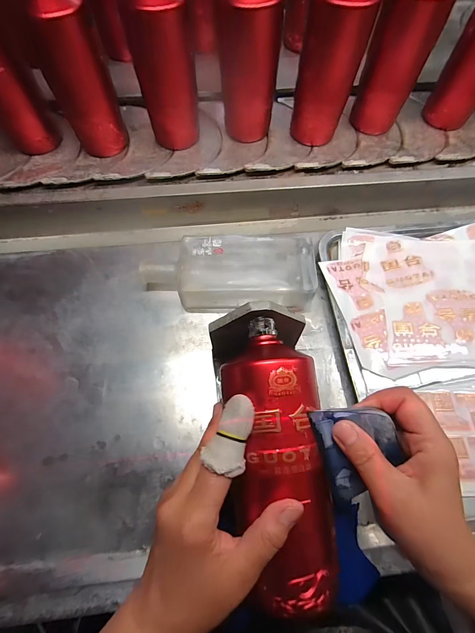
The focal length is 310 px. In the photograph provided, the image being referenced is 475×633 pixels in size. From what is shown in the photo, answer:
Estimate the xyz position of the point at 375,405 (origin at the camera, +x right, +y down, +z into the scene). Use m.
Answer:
(0.107, 0.069, 0.240)

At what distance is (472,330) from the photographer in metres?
0.407

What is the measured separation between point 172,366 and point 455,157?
54.6 centimetres

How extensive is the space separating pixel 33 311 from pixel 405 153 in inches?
24.01

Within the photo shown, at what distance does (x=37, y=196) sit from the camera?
1.495 feet

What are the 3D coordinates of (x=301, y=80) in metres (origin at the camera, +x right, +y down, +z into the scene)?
(0.092, -0.343, 0.448)

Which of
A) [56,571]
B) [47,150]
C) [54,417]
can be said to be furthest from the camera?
[47,150]

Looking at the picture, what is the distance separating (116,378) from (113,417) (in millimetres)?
46

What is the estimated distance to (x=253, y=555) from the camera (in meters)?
0.201

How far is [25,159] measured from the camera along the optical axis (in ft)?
1.656

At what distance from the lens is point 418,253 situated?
1.479ft

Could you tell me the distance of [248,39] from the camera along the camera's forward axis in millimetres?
397

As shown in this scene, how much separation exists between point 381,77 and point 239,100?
216 millimetres

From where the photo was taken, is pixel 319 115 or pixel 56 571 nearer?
pixel 56 571

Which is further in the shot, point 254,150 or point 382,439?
point 254,150

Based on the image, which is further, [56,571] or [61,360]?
[61,360]

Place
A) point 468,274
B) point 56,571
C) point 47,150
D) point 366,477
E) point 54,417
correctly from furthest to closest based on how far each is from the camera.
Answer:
point 47,150, point 468,274, point 54,417, point 56,571, point 366,477

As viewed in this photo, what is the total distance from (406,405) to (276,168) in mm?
399

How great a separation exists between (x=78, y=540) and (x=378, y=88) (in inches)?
27.82

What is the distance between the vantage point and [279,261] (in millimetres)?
399

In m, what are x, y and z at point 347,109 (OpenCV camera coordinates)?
(0.193, -0.366, 0.545)

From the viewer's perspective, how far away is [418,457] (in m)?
0.217

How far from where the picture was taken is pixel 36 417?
363mm
